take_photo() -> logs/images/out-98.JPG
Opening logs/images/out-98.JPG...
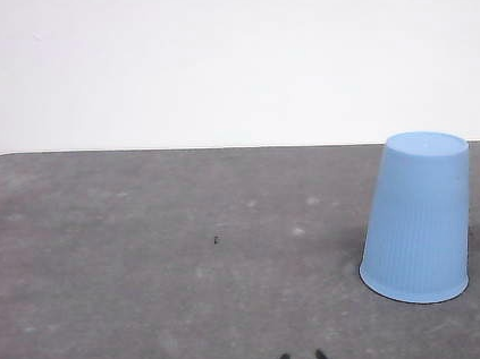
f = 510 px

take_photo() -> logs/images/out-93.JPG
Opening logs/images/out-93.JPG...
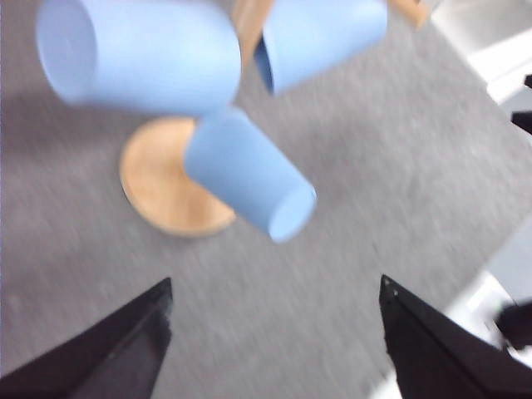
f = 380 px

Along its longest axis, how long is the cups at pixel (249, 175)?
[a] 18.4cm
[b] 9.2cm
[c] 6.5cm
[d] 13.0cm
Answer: d
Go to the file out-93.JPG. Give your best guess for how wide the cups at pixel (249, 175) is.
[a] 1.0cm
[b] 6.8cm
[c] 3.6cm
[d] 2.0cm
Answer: b
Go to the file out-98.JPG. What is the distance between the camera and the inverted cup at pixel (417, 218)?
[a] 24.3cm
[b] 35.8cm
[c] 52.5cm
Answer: b
